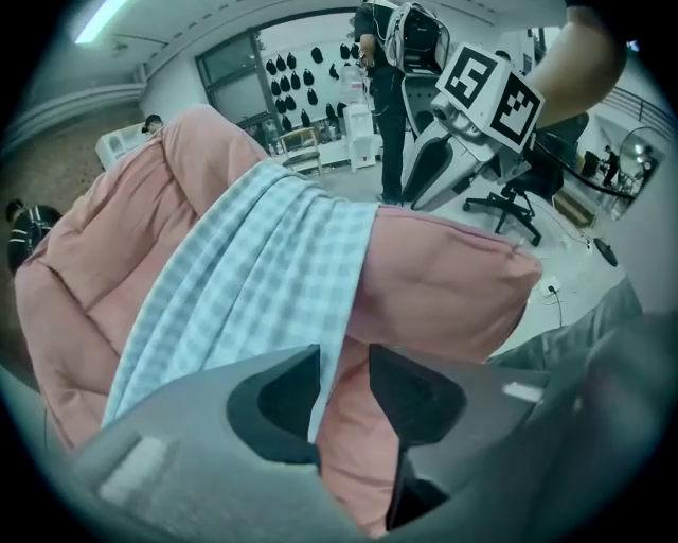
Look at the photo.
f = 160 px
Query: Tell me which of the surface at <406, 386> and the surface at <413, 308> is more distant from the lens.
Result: the surface at <413, 308>
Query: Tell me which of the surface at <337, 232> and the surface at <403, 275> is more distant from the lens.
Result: the surface at <337, 232>
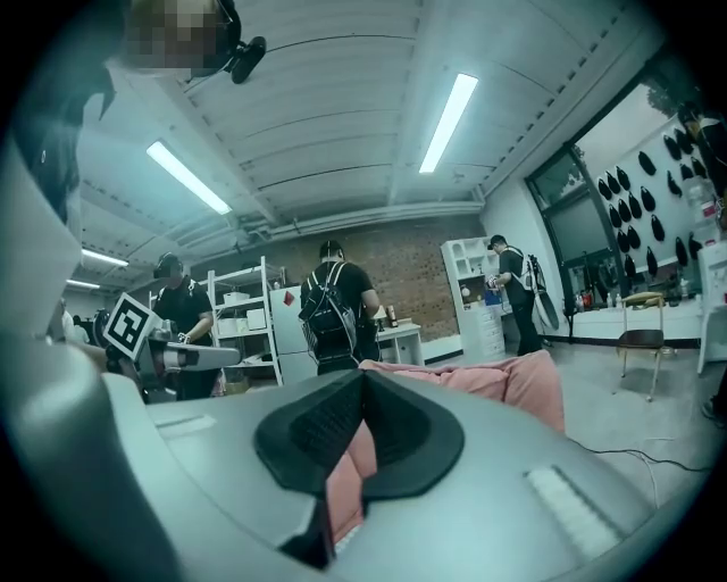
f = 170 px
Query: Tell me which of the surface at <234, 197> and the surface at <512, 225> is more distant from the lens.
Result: the surface at <512, 225>
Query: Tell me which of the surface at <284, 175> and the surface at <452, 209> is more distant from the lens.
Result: the surface at <452, 209>
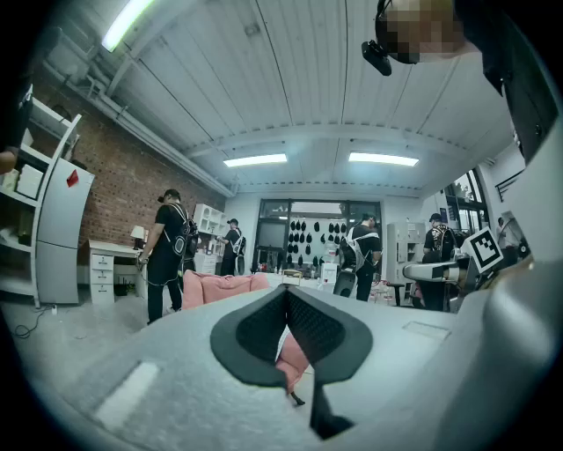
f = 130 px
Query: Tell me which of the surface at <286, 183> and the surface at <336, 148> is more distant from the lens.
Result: the surface at <286, 183>
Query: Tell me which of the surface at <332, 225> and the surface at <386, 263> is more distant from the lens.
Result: the surface at <332, 225>
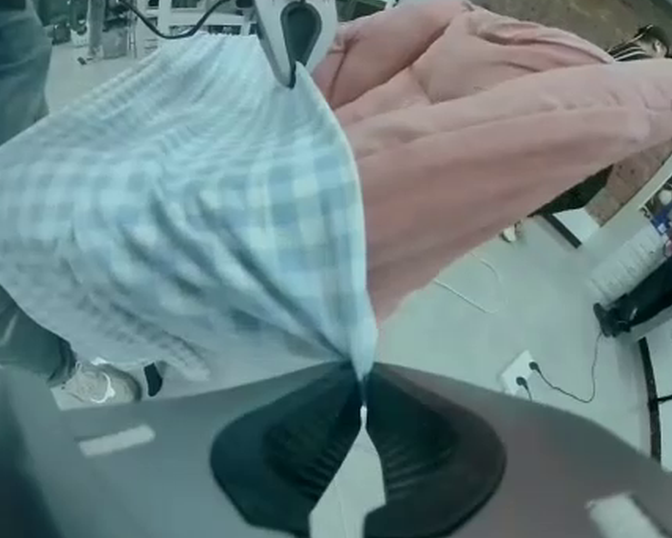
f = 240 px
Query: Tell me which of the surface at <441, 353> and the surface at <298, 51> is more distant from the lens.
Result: the surface at <441, 353>
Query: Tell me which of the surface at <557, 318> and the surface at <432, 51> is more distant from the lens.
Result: the surface at <557, 318>
